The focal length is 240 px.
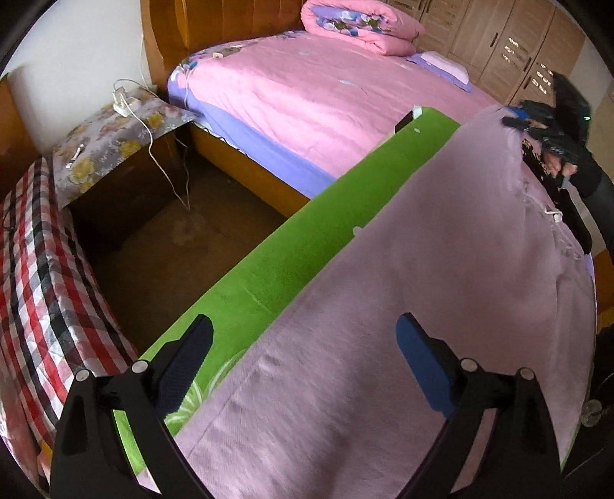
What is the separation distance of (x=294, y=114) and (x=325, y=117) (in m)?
0.080

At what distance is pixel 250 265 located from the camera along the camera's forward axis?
0.156m

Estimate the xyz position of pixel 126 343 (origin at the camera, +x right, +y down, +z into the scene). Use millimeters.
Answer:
(-417, 212, 408)

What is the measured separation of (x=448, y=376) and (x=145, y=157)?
0.896 meters

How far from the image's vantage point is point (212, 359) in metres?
0.123

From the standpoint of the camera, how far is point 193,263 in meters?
0.772

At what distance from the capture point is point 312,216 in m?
0.183

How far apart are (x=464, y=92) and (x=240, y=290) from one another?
1385 millimetres

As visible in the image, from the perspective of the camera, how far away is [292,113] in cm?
49.4

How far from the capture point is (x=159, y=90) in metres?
0.683

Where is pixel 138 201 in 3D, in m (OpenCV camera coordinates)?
(-0.626, -0.192, 0.721)

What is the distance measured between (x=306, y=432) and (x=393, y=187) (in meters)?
0.212

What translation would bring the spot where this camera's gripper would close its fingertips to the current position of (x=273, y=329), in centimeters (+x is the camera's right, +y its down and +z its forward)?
(-1.8, 0.9, 0.0)

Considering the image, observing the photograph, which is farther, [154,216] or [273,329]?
[154,216]

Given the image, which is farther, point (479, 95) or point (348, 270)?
point (479, 95)

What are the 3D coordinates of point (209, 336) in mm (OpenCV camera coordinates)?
(-46, 41, 103)

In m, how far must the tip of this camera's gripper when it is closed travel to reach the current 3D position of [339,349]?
0.028

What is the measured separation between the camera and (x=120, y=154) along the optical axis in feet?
1.687

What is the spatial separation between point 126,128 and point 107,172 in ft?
0.480

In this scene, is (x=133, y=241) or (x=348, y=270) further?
(x=133, y=241)

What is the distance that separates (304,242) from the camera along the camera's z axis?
0.170 metres

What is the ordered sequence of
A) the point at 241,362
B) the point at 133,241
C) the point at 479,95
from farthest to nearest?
the point at 479,95 > the point at 133,241 > the point at 241,362

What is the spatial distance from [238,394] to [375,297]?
100 mm

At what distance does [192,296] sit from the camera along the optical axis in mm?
719

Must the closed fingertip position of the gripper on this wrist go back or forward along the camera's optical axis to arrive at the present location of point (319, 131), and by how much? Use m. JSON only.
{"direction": "forward", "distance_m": 0.354}

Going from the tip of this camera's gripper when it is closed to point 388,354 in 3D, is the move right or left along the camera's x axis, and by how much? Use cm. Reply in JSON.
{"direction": "right", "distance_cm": 5.0}

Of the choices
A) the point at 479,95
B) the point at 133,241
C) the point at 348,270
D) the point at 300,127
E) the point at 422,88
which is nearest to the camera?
the point at 348,270
